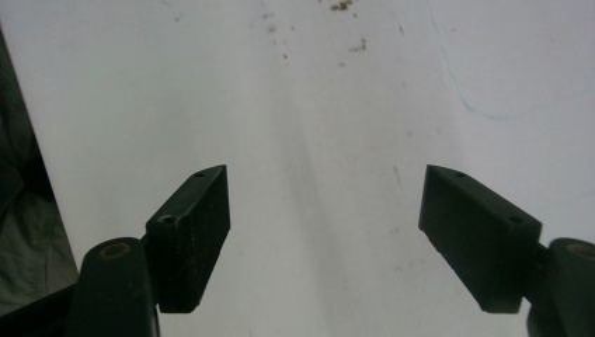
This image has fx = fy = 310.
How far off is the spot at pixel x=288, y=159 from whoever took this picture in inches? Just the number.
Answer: 8.6
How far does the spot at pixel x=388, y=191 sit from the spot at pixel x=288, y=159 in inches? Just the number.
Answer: 3.0
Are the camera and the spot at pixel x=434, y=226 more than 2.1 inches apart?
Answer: Yes.
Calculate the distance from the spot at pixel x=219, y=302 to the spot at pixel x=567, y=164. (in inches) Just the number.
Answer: 10.7
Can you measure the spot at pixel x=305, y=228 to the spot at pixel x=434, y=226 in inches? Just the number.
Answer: 5.1
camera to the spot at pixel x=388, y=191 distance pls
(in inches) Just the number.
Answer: 8.6
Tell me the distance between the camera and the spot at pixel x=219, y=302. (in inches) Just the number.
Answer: 8.5
